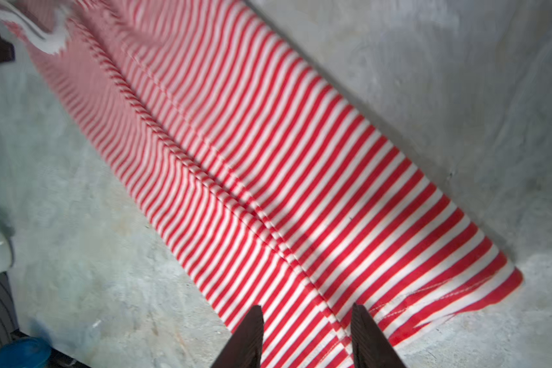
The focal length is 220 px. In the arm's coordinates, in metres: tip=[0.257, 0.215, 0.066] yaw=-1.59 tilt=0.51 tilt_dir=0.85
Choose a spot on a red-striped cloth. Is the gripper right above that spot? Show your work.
Red-striped cloth: at (300, 220)
Going straight down, the gripper lands at: (339, 254)
Error right in the image ≈ -0.030 m
Error up in the image ≈ 0.020 m
Image right, in the arm's axes = (cos(yaw), sin(yaw)) = (cos(-1.59), sin(-1.59)) = (-0.019, -1.000)
Image up, in the arm's axes = (-sin(yaw), cos(yaw)) = (1.000, -0.019)
Move = error right × image right + error up × image up = -0.030 × (-0.019, -1.000) + 0.020 × (1.000, -0.019) = (0.021, 0.030) m
Target = tip + move = (0.257, 0.215) + (0.021, 0.030) = (0.278, 0.245) m
Length of the move = √(0.021² + 0.030²) = 0.037 m
Lined up (within 0.02 m)? 0.037 ≥ 0.02, so no
